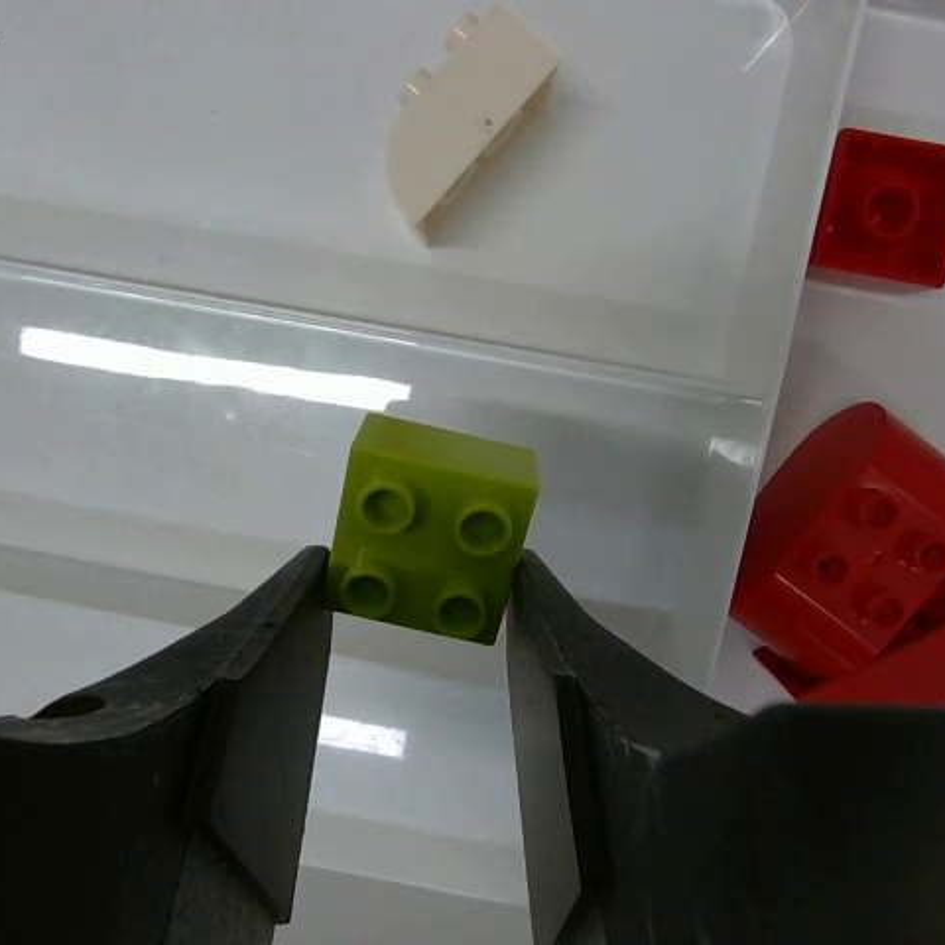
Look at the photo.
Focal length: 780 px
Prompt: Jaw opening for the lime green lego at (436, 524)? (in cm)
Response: It's about 3.1 cm across.

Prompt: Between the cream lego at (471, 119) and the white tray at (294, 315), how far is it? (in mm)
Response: 70 mm or so.

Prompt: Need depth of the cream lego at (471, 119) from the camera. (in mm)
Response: Its depth is about 169 mm.

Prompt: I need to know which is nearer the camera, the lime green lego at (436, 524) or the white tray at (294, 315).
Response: I'd say the lime green lego.

